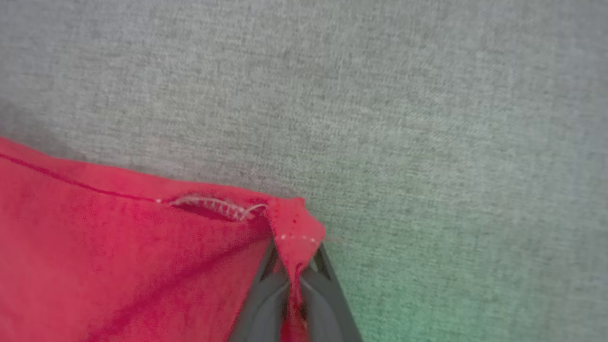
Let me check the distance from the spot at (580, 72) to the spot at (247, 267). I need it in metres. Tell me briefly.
Just about 0.126 m.

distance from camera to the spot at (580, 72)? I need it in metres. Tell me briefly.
Looks like 0.103 m.

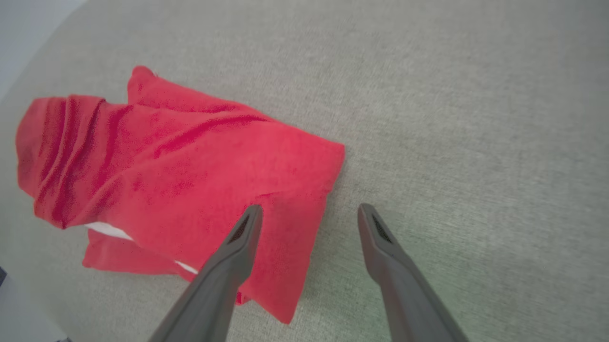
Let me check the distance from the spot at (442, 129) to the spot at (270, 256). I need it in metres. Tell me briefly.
Just about 0.145 m.

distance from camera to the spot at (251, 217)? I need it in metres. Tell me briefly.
Looks like 0.096 m.

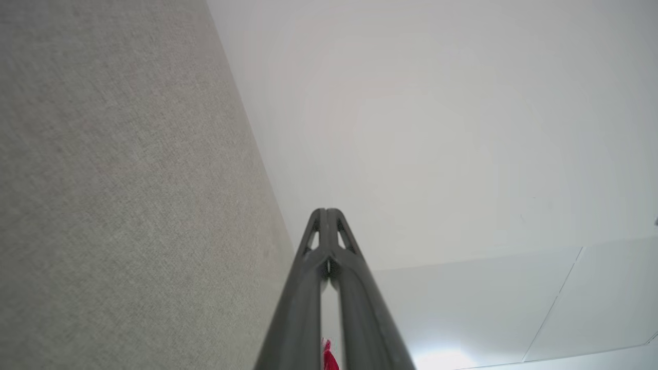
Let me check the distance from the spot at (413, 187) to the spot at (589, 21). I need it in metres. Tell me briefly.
Just about 0.424 m.

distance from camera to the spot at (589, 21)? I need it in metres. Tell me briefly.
Looks like 0.396 m.

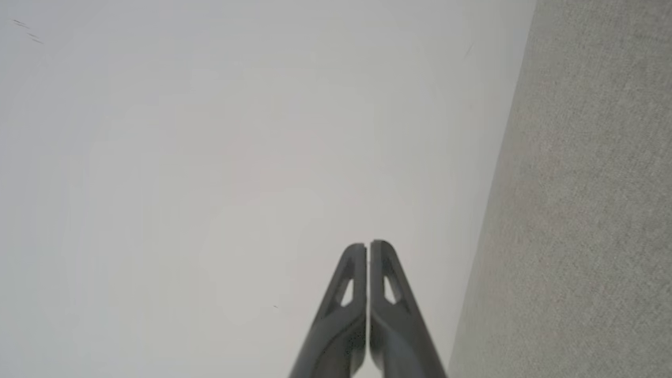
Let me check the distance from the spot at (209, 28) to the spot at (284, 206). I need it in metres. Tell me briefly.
Just about 0.245 m.

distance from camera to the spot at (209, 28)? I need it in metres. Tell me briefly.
Looks like 0.503 m.

